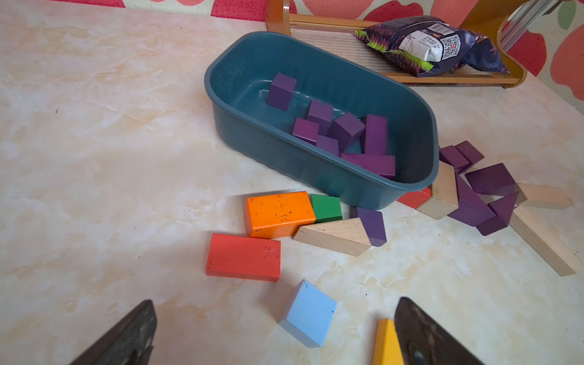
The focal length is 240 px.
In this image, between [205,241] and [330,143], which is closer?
[205,241]

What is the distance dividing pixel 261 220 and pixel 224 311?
7.1cm

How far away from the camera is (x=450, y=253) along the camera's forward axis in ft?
0.87

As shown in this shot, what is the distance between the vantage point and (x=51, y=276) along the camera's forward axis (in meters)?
0.16

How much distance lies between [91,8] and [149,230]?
0.39 metres

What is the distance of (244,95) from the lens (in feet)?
1.04

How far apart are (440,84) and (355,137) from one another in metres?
0.29

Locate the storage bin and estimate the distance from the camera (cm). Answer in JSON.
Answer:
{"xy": [286, 155], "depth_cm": 22.8}

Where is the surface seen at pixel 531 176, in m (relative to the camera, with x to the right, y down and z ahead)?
(0.350, -0.009, 0.378)

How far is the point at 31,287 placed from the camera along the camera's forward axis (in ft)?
0.51

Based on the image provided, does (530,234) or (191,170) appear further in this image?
(530,234)

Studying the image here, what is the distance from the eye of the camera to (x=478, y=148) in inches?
15.18

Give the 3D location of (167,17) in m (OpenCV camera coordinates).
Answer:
(-0.214, -0.264, 0.379)

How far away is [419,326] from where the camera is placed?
8.4 centimetres

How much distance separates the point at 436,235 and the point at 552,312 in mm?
120

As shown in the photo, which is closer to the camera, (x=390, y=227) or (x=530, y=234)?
(x=390, y=227)

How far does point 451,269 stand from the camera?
25.7cm

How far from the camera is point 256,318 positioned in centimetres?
18.6
